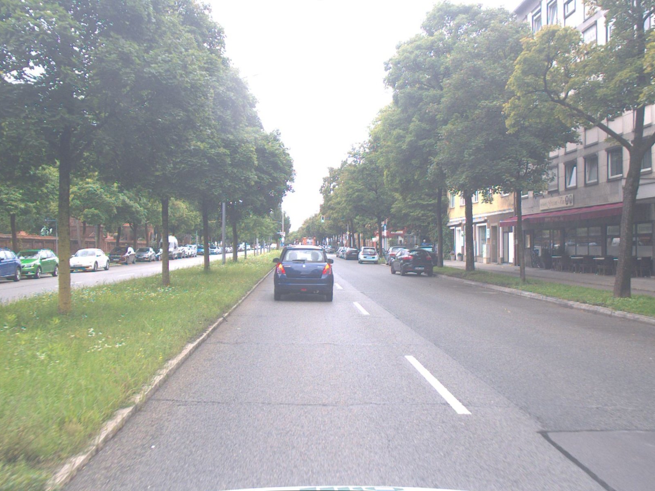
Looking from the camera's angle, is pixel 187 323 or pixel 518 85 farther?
pixel 518 85

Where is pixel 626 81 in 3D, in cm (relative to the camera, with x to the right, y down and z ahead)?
(733, -385, 1633)

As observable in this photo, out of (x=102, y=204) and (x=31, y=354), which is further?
(x=102, y=204)

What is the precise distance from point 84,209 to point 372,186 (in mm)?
28555

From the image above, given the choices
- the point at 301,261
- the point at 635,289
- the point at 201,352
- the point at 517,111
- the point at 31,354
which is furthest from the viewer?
the point at 635,289

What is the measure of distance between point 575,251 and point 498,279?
9.14m

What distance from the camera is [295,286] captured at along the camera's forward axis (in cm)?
1749

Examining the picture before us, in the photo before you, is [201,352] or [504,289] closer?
[201,352]

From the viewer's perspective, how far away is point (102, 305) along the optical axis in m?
14.1

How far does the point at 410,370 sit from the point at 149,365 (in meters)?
3.20

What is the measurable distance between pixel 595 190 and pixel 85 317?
27.6m

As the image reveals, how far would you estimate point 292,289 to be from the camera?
17.5 metres

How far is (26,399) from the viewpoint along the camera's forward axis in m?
5.36

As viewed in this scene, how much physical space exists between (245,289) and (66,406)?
13994 millimetres

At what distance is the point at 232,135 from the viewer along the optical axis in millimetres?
19534

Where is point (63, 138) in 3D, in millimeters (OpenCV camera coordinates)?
(-4597, -1785, 11424)

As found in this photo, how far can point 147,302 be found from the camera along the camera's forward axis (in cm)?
1447

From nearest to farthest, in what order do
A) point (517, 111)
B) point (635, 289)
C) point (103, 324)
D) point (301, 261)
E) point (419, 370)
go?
point (419, 370) < point (103, 324) < point (301, 261) < point (517, 111) < point (635, 289)

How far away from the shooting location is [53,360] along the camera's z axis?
7.15 meters

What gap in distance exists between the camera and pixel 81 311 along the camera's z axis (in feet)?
39.3

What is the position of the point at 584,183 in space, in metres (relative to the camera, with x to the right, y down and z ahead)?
(12.99, -2.99, 33.55)

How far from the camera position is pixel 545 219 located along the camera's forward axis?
3602cm

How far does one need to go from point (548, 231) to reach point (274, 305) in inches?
1025
